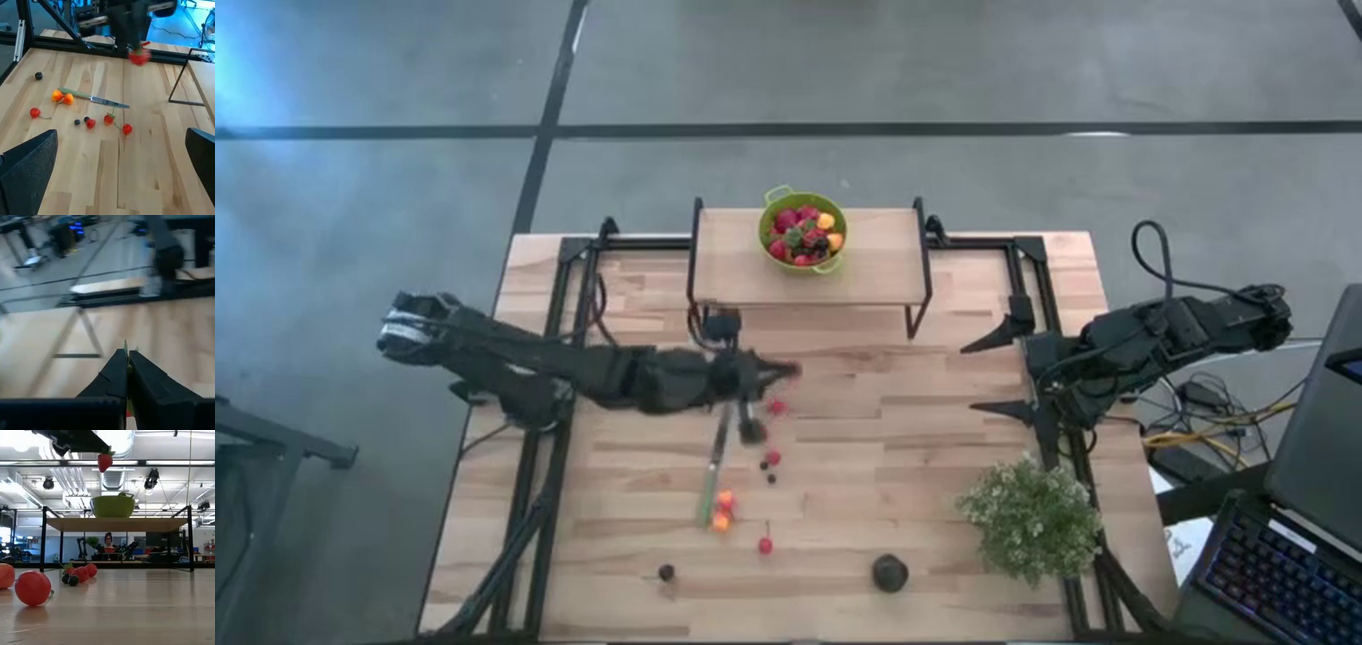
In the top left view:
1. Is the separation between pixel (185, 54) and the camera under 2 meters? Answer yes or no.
yes
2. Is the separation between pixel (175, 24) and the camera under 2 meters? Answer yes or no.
no
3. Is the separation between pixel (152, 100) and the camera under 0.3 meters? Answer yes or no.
no
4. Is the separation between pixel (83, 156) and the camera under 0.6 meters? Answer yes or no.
yes
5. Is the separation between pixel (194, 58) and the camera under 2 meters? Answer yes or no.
yes
